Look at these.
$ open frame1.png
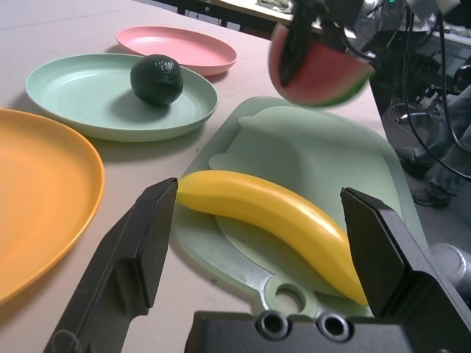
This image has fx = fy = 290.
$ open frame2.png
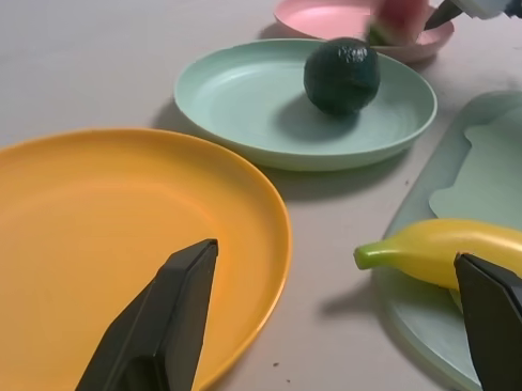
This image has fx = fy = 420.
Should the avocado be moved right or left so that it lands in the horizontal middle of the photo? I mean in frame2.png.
left
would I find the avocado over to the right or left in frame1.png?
left
